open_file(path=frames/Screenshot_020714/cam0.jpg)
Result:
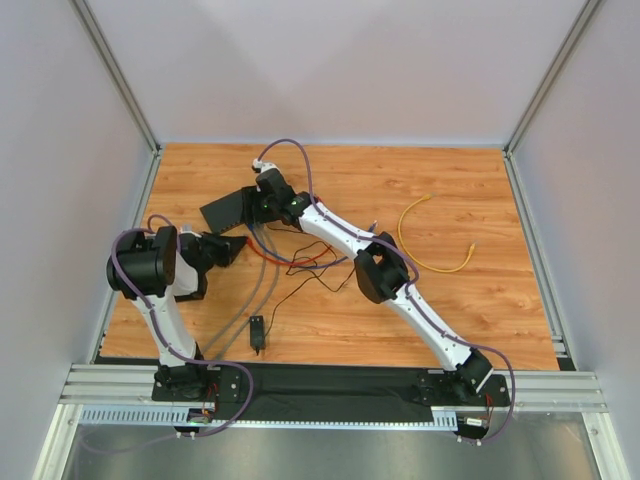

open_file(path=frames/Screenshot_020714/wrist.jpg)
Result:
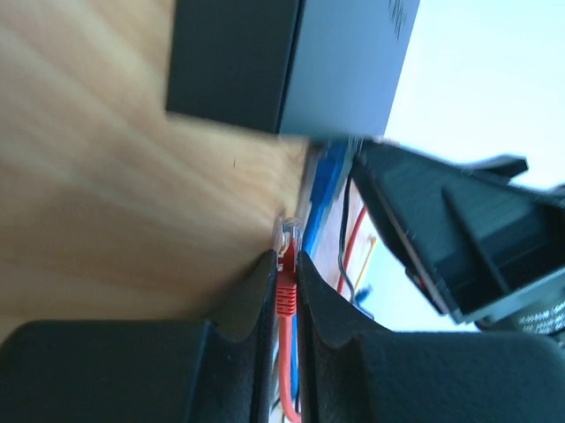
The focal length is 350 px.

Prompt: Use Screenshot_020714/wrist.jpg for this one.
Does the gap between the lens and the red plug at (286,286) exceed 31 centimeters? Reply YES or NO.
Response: NO

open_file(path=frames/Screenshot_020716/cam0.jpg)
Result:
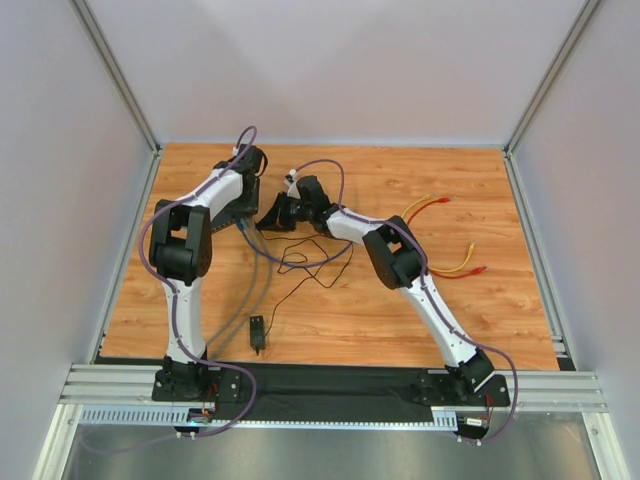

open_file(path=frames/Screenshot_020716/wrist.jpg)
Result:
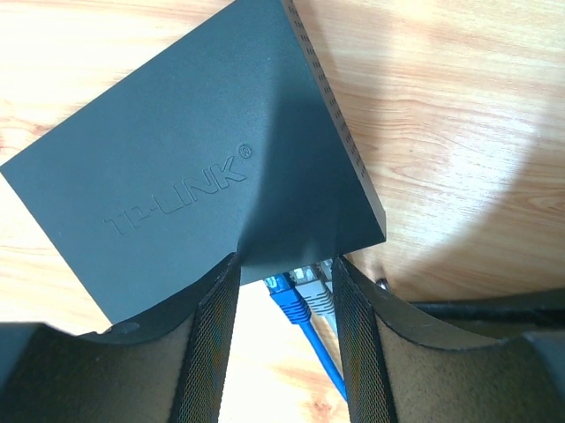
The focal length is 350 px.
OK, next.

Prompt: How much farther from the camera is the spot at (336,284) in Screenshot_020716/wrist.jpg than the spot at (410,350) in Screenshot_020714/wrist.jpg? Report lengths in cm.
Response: 10.1 centimeters

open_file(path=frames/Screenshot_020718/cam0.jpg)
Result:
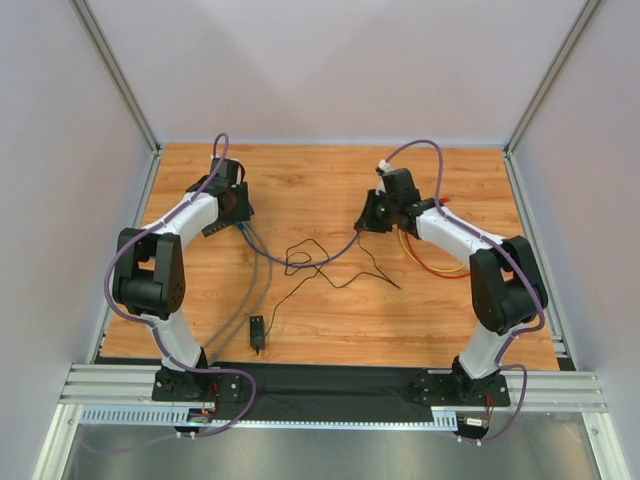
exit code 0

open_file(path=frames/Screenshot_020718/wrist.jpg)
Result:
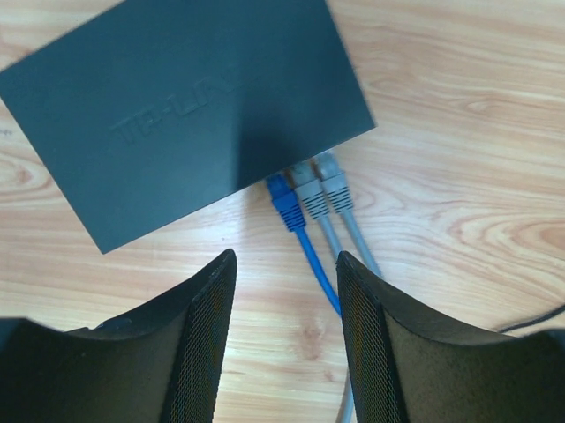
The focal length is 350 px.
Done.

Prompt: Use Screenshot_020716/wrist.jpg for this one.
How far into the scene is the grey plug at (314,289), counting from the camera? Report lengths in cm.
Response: 15.9 centimeters

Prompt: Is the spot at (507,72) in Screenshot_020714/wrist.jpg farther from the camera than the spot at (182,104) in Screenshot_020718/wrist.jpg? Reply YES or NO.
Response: YES

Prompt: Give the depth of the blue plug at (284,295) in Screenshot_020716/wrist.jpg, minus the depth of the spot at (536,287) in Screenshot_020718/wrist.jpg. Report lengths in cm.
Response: -4.9 centimeters

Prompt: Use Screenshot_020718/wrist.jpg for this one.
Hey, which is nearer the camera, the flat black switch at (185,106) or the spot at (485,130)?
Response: the flat black switch at (185,106)

